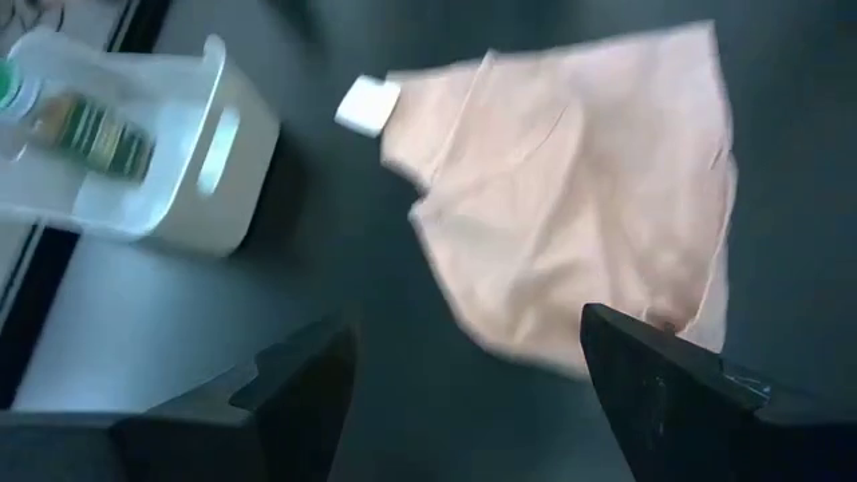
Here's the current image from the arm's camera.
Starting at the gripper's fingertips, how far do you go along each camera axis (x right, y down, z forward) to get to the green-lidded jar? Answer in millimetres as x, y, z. (-264, -105, 192)
